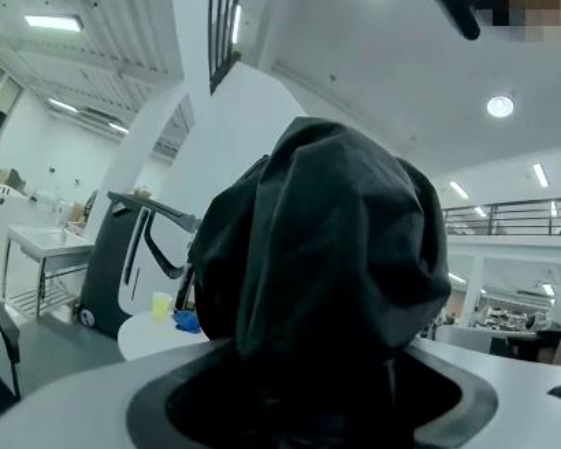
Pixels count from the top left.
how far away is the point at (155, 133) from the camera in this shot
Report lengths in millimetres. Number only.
1827
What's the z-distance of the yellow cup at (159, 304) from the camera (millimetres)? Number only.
685
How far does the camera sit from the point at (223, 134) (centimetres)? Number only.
282.4
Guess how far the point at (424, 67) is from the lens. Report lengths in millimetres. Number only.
3025
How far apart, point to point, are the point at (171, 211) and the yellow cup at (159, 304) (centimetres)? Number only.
92.9
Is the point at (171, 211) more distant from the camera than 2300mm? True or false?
False
